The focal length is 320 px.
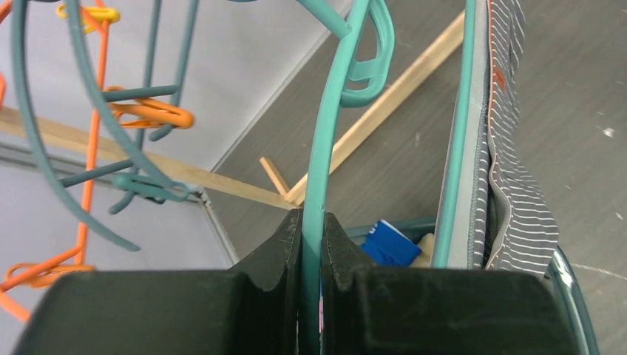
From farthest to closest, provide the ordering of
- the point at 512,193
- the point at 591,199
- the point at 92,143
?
the point at 591,199 → the point at 92,143 → the point at 512,193

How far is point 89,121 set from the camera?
600 millimetres

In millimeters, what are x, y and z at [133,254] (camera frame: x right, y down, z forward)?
(-330, 138, 583)

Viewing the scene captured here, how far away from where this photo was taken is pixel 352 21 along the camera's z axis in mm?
135

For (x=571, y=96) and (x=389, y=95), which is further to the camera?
(x=389, y=95)

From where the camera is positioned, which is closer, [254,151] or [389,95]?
[389,95]

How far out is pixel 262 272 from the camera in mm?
76

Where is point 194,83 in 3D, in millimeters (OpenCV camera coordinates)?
(-245, -199, 655)

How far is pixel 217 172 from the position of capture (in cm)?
79.7

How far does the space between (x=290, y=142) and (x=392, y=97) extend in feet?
0.780

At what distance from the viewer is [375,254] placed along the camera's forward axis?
401 millimetres

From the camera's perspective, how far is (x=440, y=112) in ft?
1.733

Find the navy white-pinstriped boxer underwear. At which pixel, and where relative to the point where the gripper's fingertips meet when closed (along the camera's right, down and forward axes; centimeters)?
[517, 185], offset (13.5, -1.4, 5.5)

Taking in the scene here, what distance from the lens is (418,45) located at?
58.0cm

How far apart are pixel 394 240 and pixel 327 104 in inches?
12.21

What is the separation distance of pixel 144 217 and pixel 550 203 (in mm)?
725

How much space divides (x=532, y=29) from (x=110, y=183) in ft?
2.703

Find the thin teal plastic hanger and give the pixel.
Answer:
(319,140)

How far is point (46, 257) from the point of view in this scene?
0.466 m
